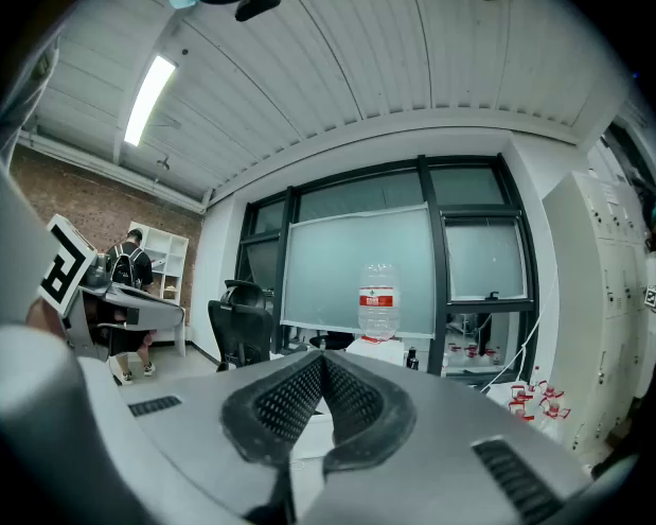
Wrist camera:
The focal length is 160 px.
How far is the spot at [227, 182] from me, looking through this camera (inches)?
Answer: Approximately 87.9 in.
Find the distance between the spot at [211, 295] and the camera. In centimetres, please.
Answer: Approximately 196.0 cm.
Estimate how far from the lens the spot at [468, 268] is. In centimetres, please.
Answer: Approximately 108.5 cm.
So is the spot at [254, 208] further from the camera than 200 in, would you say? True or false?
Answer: False.
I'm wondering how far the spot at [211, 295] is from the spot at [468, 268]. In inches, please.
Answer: Approximately 118.2 in.
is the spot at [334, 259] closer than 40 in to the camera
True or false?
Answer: False.
